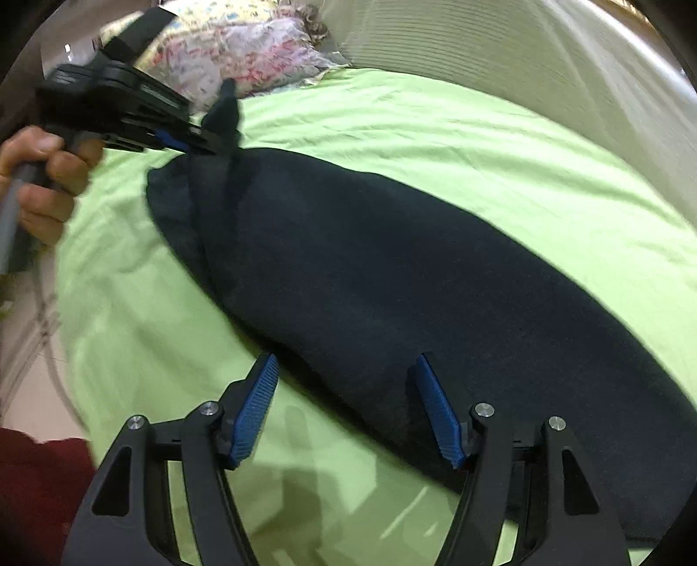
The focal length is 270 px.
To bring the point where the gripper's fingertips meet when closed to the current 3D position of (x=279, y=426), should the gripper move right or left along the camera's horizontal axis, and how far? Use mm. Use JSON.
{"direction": "left", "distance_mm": 38}

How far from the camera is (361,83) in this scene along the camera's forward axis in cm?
42.1

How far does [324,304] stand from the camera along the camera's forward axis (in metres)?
0.15

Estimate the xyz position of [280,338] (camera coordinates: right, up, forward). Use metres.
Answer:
(-0.037, -0.029, 0.149)

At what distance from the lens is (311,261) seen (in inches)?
6.67

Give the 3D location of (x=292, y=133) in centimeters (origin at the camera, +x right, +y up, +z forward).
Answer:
(-7.5, 21.2, 32.3)

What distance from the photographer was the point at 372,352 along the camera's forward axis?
0.14m

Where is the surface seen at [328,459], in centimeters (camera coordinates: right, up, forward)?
(-0.9, -9.0, 12.1)

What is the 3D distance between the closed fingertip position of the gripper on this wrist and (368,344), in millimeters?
15

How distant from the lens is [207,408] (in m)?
0.07

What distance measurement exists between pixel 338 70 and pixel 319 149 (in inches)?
14.74

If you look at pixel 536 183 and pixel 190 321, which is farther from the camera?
pixel 536 183

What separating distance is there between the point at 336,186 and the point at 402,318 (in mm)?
115

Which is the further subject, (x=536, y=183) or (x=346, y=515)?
(x=536, y=183)

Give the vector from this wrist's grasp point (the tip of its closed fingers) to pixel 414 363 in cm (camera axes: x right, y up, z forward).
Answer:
(3.4, -0.2, 0.1)

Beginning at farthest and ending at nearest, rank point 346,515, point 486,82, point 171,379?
point 486,82 > point 171,379 > point 346,515

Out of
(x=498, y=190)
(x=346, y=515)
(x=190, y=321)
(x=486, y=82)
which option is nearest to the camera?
(x=346, y=515)

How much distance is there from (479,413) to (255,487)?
0.12 m

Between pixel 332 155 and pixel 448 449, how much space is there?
11.60 inches

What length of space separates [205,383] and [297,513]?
96 millimetres

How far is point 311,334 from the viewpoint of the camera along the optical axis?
0.14 meters

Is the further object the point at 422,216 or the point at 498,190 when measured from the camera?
the point at 498,190

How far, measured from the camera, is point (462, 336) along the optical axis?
0.446ft

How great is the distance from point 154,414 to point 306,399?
0.11 m

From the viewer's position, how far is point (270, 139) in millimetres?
324

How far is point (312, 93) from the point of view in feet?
1.41

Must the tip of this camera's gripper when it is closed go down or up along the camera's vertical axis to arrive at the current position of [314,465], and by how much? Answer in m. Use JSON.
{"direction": "down", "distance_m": 0.057}
